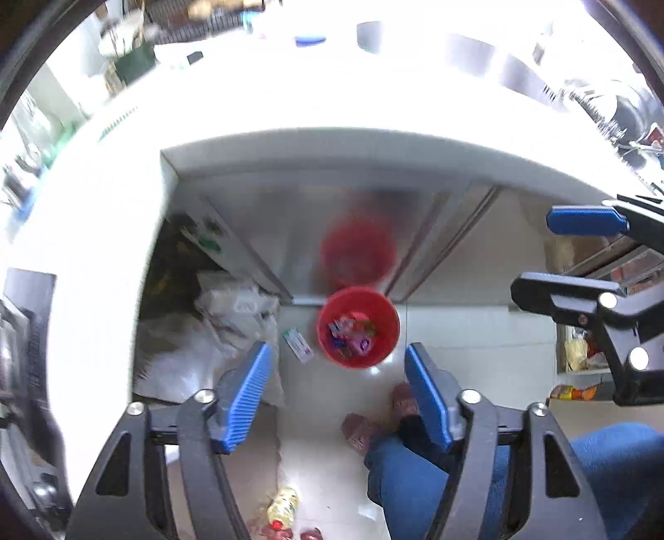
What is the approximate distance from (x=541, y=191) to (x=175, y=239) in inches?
23.22

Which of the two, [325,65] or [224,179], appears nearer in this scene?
[325,65]

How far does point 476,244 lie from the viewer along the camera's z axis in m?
0.38

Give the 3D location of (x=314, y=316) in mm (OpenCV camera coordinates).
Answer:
(-74, 132, 884)

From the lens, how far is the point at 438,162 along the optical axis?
0.20 meters

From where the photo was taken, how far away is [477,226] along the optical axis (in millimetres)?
321

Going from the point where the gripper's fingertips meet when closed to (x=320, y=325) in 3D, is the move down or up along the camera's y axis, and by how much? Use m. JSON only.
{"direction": "down", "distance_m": 0.091}

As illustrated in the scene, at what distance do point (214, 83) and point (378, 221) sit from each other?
278 mm

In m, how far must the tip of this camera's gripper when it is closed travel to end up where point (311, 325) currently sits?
0.76

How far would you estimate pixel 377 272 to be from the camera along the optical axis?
557 mm

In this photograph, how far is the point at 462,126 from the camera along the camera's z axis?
15.8 centimetres

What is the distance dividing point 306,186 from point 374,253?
0.22 m

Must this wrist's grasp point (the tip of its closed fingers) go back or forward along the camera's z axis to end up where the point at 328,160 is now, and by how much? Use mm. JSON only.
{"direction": "forward", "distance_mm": 83}

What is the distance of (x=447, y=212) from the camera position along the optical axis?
29.3cm

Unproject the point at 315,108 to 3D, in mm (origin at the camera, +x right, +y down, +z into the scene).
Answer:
(-16, -130, 163)

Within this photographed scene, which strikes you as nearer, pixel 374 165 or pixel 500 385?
pixel 374 165

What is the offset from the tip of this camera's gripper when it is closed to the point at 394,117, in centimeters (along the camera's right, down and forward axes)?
(4.5, -15.6, 3.0)

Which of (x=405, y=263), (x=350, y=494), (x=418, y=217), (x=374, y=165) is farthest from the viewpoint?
(x=350, y=494)

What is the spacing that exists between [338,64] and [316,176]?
0.411 feet

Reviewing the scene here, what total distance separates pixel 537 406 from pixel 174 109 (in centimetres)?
36.2

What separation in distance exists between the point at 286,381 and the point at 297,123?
2.669 ft

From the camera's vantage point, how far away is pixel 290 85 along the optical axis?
179 millimetres

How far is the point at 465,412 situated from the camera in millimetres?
68

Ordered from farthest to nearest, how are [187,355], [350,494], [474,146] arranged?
[350,494]
[187,355]
[474,146]

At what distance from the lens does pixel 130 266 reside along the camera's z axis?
0.17 meters

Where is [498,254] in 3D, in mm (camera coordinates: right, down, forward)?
(302, -46, 404)

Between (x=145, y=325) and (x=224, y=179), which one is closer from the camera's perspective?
(x=224, y=179)
